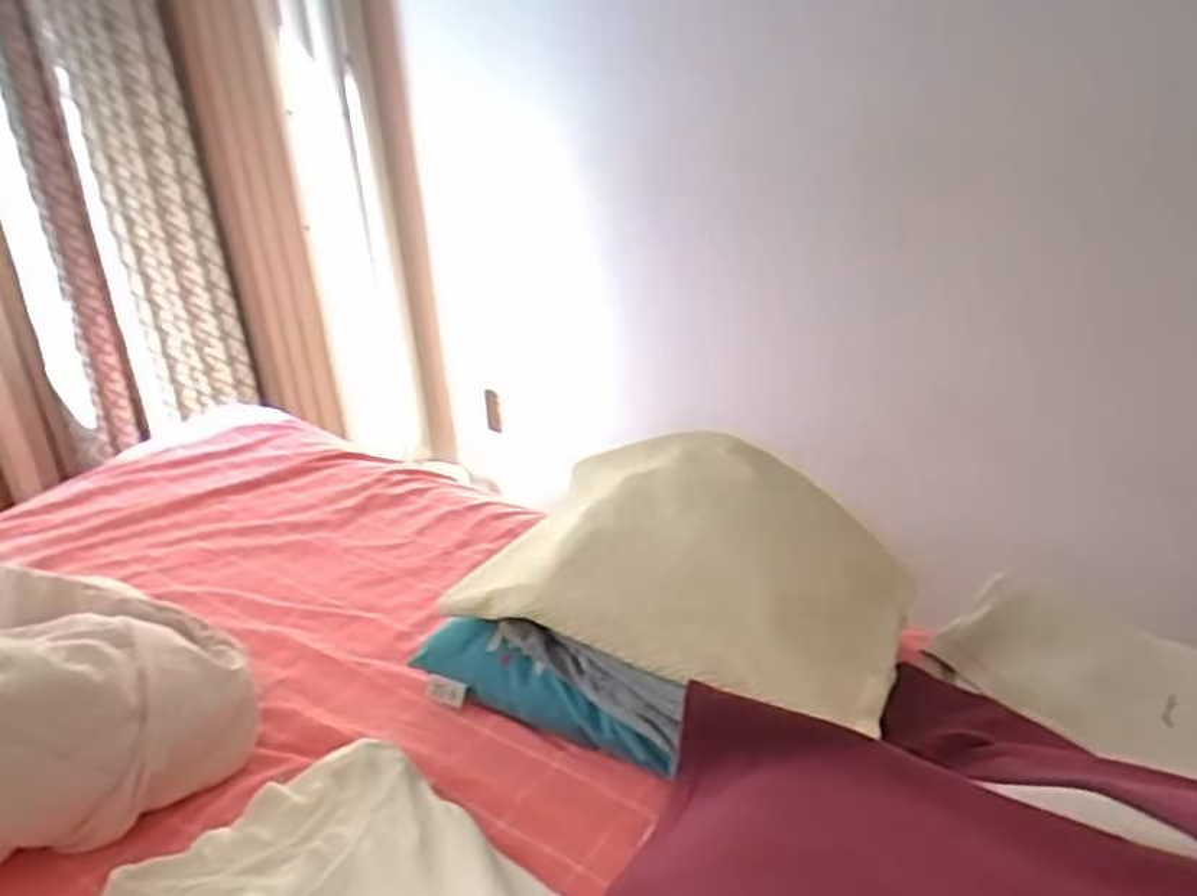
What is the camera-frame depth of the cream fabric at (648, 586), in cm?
76.2
